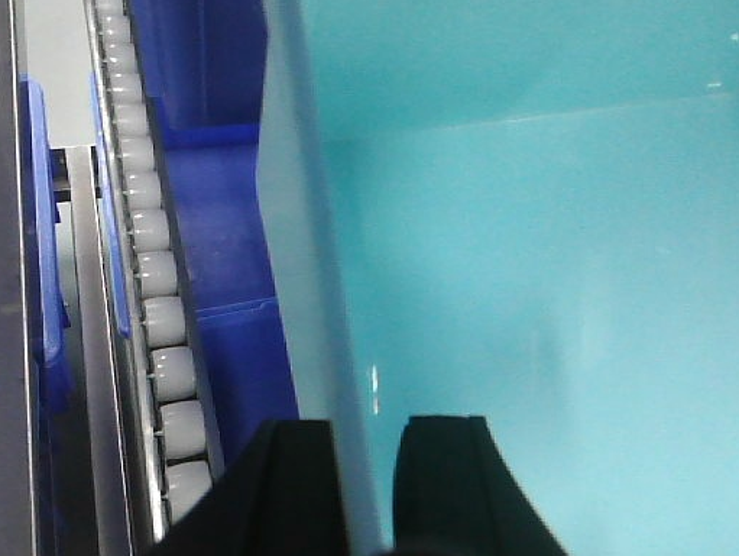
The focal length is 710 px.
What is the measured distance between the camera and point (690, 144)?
0.25m

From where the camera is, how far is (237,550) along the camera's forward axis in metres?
0.08

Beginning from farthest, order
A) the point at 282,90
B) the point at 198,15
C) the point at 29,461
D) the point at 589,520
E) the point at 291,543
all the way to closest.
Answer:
1. the point at 198,15
2. the point at 29,461
3. the point at 589,520
4. the point at 282,90
5. the point at 291,543

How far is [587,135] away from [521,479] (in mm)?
117

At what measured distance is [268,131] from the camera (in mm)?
181

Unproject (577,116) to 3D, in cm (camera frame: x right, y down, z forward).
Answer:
(7.2, -5.6, 24.8)

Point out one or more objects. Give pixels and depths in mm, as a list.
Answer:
- pale cyan rectangular plastic bin (567, 307): 228 mm
- white roller track (155, 294): 439 mm

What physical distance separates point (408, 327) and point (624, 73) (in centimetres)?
11.4

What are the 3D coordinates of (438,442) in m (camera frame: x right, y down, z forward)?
(0.010, 0.023, 0.102)

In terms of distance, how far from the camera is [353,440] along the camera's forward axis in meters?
0.10

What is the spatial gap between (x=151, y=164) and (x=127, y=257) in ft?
0.28

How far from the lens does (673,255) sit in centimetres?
23.5

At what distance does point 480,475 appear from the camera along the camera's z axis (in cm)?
9.4

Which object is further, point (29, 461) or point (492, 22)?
point (29, 461)

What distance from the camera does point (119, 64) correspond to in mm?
537

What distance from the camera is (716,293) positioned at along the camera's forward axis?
9.20 inches

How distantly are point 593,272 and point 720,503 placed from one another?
0.08 metres

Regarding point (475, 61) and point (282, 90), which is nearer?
point (282, 90)
